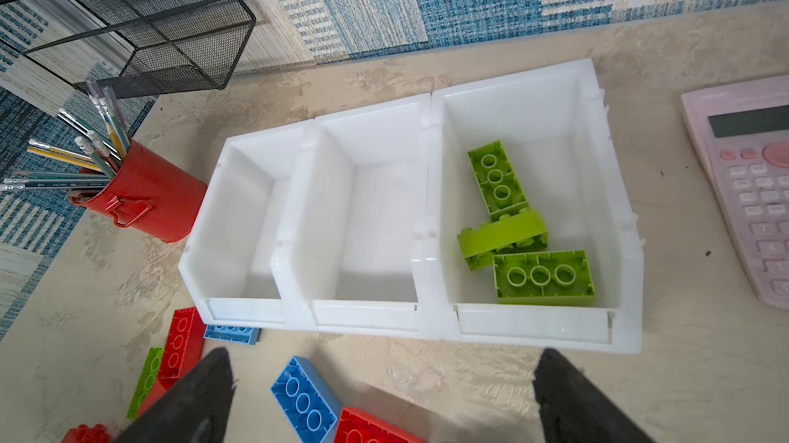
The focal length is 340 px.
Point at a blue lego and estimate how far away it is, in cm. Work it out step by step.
Location: (307, 402)
Edges: (286, 366), (332, 442)
Apparent span = √((332 - 286)² + (442 - 366)²) = 89 px
True span ≈ 6.8 cm
Distance = focal length · true span / apparent span = 340 · 6.8 / 89 = 26.0 cm
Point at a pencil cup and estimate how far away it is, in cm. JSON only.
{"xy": [150, 199], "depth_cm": 41.1}
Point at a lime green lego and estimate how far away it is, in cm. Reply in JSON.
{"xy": [153, 360], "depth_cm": 36.7}
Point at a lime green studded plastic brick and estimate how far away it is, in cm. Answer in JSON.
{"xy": [535, 278], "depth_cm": 24.8}
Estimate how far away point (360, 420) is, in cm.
25.1
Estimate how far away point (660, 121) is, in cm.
28.3
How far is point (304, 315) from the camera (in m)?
0.284
